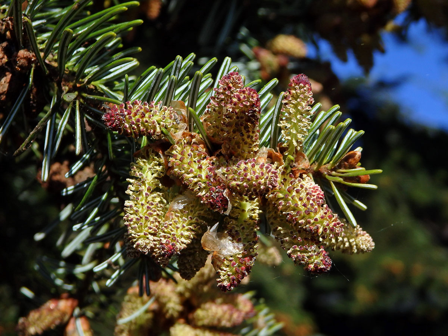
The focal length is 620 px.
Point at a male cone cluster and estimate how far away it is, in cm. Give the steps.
Position in the image: (228, 184)
Endpoints: (103, 119), (372, 240)
Apparent span = sqrt((372 - 103)^2 + (240 - 119)^2) = 295 px
True span: about 6.3 cm
Depth = focal length * true span / apparent span = 620 * 6.3 / 295 = 13.2 cm
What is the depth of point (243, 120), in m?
0.128
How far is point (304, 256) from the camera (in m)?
0.130
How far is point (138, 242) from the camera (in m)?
0.127
